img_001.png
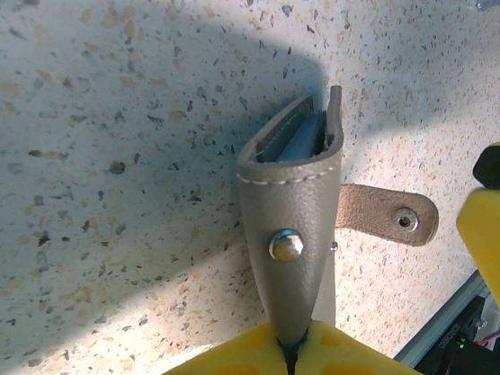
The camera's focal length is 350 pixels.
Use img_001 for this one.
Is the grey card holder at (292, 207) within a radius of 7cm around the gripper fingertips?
Yes
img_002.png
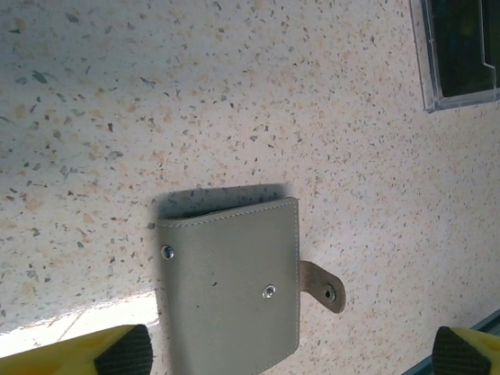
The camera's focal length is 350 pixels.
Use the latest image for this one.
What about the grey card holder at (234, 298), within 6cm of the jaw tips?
No
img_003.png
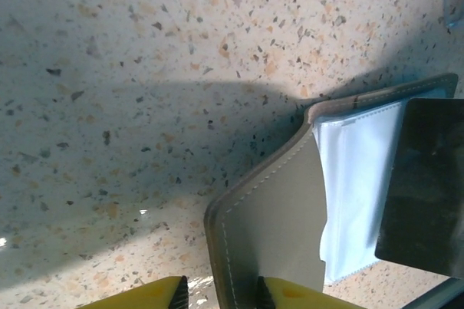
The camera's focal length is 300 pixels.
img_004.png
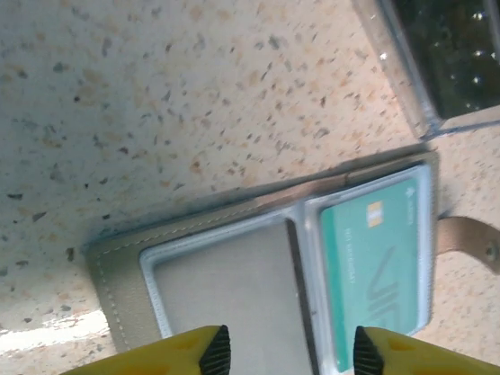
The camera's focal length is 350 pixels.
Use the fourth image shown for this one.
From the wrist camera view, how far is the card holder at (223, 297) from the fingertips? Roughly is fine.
5cm
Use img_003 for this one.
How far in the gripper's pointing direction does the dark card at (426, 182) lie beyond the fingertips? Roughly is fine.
5cm
